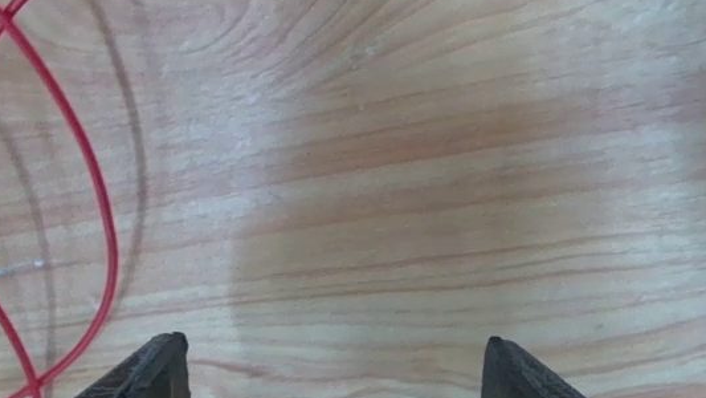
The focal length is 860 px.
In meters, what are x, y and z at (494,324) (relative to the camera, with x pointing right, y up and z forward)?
(0.028, -0.025, 0.170)

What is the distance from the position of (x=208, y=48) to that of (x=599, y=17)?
0.07m

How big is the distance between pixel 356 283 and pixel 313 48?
0.151 ft

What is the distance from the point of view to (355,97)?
162mm

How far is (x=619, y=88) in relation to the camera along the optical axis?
0.16m

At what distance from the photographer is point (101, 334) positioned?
7.05 inches

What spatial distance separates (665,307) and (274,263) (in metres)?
0.08

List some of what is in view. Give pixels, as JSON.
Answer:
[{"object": "red cable", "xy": [105, 251]}]

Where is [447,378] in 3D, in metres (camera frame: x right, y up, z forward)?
(0.019, -0.037, 0.173)

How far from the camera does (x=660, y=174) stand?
160 mm

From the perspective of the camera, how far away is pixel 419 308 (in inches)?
6.71

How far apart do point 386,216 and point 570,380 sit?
0.05 m

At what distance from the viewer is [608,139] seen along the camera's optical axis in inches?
6.26

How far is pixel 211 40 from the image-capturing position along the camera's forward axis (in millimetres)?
162

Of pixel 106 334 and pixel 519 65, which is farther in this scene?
pixel 106 334

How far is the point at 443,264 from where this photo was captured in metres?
0.17
